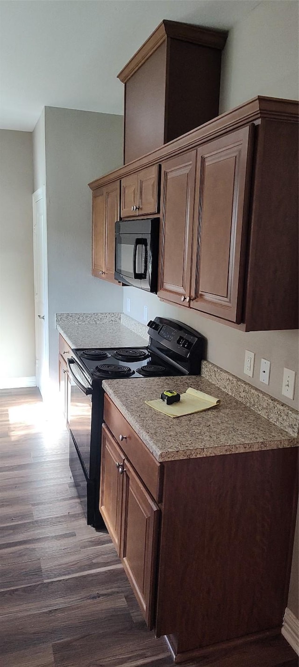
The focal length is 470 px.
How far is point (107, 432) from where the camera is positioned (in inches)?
92.4

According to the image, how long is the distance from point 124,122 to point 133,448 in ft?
7.23

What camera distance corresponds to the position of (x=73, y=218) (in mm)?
4043

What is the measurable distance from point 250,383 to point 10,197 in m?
3.63

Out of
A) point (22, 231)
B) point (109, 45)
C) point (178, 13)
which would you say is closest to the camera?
point (178, 13)

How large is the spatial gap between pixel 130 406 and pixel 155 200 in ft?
3.59

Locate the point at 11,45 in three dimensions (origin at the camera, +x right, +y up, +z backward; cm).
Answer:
(-78, 162, -265)

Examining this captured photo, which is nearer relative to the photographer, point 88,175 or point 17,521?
point 17,521

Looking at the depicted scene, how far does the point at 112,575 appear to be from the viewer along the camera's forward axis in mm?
2322

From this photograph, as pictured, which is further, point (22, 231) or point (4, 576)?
point (22, 231)

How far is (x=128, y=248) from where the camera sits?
9.07ft

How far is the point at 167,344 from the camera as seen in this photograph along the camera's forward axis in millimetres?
2775

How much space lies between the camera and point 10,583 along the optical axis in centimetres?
224

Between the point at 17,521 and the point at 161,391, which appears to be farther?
the point at 17,521

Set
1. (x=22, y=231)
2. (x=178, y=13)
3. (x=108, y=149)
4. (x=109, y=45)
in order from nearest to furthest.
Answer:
(x=178, y=13)
(x=109, y=45)
(x=108, y=149)
(x=22, y=231)

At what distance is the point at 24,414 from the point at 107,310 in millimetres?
1237

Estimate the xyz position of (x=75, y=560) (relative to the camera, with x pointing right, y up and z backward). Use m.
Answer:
(-0.38, -1.16, -2.41)

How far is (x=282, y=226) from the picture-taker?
162cm

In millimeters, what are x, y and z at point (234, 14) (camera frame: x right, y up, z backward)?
(381, 1433, -2115)

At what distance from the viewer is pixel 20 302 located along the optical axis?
5.02 meters

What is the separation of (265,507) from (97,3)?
2325 mm

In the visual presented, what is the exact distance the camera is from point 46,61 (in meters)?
2.86

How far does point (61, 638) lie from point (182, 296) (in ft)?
5.03
